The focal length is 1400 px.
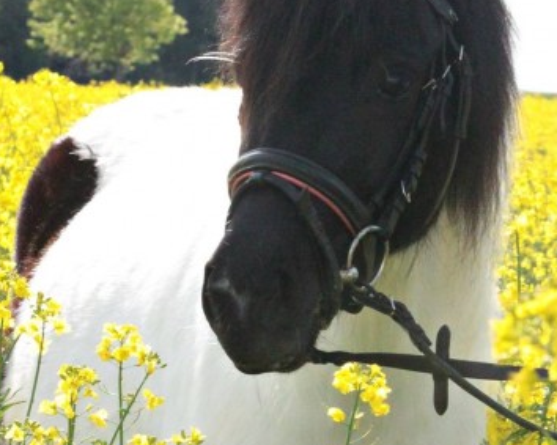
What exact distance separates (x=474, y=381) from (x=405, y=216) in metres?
0.66

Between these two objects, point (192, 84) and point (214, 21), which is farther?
point (192, 84)

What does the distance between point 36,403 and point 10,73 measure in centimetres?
5482

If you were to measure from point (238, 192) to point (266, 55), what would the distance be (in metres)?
0.29

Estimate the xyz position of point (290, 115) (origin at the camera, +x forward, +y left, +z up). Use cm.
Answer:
(259, -2, 20)

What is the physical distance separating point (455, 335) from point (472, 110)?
0.50 metres

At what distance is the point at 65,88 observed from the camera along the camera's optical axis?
8252 mm

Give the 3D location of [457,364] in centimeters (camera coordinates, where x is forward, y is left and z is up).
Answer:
(273, -34, -27)

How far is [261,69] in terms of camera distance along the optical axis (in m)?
2.65

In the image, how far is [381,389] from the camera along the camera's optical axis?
2.33m

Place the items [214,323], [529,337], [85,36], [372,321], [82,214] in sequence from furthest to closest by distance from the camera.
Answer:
[85,36] → [82,214] → [372,321] → [214,323] → [529,337]

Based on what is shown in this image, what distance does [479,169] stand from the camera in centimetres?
289

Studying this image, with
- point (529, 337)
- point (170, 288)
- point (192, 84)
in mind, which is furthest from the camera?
point (192, 84)

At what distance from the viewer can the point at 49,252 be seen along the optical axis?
14.4 ft

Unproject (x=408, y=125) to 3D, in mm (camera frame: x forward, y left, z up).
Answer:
(2683, -248, 187)

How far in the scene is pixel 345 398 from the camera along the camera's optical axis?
9.47ft

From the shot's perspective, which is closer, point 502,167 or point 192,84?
point 502,167

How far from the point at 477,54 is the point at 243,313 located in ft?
2.80

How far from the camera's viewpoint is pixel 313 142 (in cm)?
257

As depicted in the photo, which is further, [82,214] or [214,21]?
[82,214]

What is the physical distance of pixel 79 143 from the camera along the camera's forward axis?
469 cm

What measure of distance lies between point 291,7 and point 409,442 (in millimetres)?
954

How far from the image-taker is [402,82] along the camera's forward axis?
8.69 ft
